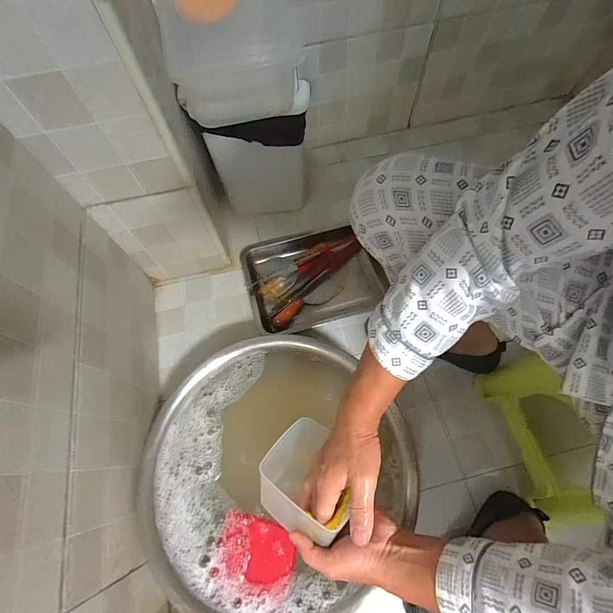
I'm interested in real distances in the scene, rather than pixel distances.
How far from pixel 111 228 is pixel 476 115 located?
1094 mm

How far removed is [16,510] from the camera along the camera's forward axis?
34.8 cm

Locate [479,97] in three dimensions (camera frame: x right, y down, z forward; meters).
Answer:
(0.518, -0.626, 1.000)

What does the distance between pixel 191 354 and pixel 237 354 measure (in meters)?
0.195

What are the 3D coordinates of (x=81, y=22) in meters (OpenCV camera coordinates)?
(-0.256, -0.322, 0.379)

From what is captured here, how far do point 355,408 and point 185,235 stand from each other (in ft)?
1.798

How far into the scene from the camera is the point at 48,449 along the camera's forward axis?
408 mm

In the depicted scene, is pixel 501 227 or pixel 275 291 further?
pixel 275 291

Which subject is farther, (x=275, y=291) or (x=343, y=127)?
(x=343, y=127)

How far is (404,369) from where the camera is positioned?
0.365 metres

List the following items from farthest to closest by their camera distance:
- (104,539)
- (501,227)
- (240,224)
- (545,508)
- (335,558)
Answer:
(240,224), (545,508), (104,539), (335,558), (501,227)

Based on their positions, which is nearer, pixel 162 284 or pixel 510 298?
pixel 510 298

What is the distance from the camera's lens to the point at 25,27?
374 mm

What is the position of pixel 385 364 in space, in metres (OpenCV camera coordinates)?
(0.087, 0.063, 0.364)

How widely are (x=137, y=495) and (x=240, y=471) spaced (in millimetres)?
174

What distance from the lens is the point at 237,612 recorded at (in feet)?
1.598

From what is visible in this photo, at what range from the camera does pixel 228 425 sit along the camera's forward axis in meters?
0.603

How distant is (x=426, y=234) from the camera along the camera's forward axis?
1.266 ft

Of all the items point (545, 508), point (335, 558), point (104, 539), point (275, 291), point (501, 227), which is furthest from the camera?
point (275, 291)

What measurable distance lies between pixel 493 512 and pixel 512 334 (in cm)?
37.8

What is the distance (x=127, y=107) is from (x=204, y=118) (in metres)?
0.166

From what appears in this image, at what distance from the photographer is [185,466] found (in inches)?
22.58

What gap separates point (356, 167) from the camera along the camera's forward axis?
105.6 cm
